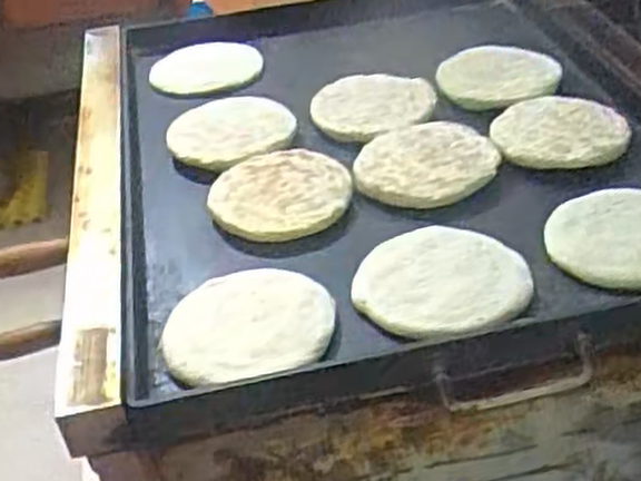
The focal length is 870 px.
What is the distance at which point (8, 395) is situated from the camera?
7.297ft

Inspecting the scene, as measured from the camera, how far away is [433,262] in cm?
67.6

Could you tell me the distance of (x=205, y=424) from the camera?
0.57 m

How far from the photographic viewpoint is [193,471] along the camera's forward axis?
60.0 centimetres

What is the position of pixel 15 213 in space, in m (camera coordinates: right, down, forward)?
(-0.724, -0.065, 2.074)

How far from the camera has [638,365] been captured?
0.63m

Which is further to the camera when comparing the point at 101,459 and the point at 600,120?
the point at 600,120

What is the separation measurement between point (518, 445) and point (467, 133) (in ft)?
1.01

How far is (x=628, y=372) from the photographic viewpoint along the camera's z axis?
0.63 metres

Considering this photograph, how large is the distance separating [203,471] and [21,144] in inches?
64.52

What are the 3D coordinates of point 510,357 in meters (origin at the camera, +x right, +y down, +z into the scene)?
(0.130, 0.080, 0.596)

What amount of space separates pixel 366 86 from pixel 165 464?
1.527ft

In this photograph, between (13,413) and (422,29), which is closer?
(422,29)

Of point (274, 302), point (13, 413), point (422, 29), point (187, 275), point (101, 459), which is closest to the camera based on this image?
point (101, 459)

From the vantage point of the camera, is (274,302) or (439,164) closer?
(274,302)

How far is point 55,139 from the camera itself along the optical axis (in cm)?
204.7

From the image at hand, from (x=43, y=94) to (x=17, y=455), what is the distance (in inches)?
36.60

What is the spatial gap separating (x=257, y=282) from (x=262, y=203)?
109 millimetres

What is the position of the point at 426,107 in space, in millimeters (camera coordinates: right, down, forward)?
(106, -133, 870)

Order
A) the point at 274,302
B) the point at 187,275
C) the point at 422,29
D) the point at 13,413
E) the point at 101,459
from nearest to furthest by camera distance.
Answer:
the point at 101,459 → the point at 274,302 → the point at 187,275 → the point at 422,29 → the point at 13,413

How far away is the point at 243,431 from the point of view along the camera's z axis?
0.59 meters

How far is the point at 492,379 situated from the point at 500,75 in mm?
394

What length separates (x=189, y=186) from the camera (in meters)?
0.82
